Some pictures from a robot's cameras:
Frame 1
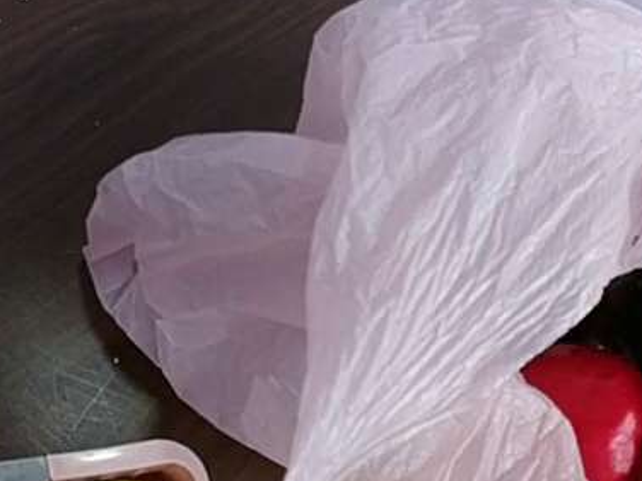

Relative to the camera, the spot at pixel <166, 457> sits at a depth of twenty-two centimetres.
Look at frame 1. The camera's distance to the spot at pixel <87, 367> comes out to thirty centimetres.
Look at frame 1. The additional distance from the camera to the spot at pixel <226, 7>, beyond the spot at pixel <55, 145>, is twelve centimetres.
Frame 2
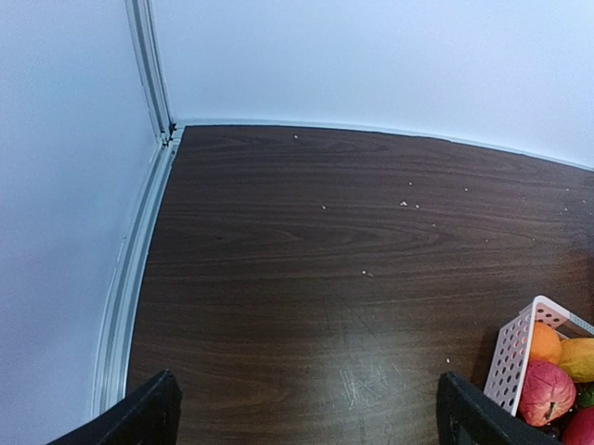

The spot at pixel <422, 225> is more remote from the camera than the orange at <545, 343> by seventeen centimetres.
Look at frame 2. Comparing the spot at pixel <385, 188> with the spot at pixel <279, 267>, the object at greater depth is the spot at pixel <385, 188>.
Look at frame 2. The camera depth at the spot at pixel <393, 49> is forty-five centimetres.
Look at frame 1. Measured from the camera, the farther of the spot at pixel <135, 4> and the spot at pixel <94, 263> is the spot at pixel <135, 4>.
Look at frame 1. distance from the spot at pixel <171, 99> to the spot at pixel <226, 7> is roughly twelve centimetres
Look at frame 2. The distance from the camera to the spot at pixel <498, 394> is twenty-six centimetres.
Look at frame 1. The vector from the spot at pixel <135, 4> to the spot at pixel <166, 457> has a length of thirty-six centimetres.
